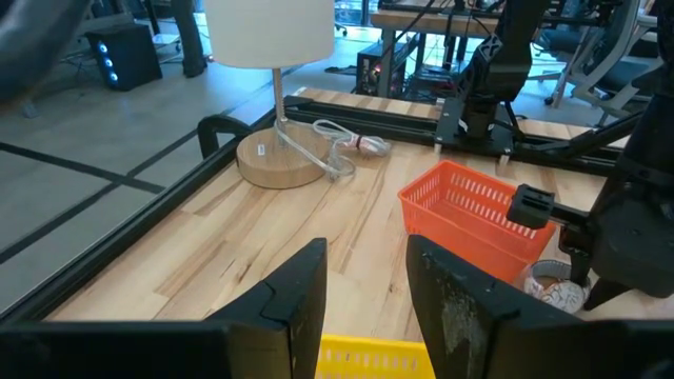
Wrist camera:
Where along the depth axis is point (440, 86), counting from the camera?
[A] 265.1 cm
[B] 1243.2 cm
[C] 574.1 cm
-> A
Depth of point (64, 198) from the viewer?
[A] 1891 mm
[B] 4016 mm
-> A
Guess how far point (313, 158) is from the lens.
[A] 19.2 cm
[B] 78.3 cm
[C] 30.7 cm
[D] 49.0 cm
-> D
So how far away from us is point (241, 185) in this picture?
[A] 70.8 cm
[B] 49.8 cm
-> B
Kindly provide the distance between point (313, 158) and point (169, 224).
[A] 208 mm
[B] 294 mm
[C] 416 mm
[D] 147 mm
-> A
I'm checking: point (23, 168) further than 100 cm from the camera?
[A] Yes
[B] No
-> A
